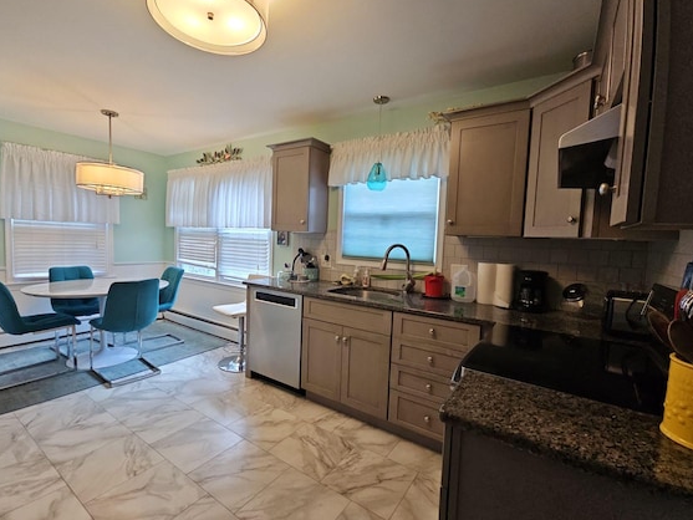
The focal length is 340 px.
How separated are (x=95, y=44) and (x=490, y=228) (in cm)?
277

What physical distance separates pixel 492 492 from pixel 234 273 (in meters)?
3.90

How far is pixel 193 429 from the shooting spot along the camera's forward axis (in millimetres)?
2248

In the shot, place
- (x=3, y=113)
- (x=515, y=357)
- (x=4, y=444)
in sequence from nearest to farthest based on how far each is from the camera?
1. (x=515, y=357)
2. (x=4, y=444)
3. (x=3, y=113)

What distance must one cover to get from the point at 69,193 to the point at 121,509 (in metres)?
3.79

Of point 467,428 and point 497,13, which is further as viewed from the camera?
point 497,13

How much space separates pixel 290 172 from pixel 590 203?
7.61 ft

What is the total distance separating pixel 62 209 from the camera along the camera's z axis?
386 centimetres

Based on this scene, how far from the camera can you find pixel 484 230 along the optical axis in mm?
2246

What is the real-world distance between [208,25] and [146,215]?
4.08 metres

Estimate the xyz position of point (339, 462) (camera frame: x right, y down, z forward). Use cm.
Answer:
(-5, 122, 202)

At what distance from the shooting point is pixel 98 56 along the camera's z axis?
7.18 feet

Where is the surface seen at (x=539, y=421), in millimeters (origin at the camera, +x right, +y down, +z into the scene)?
(464, 390, 831)

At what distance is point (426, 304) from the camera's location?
7.68ft

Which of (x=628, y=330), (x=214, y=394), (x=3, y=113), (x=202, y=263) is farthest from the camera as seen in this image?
(x=202, y=263)

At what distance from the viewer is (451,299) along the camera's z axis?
255 cm

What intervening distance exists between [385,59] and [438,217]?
3.98ft

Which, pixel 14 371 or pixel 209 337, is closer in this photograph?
pixel 14 371

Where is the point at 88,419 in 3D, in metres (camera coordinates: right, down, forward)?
(-1.82, 1.13, 2.29)

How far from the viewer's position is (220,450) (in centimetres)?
205

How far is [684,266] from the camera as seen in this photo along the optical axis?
1.43 m

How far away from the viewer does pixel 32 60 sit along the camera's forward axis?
2247mm
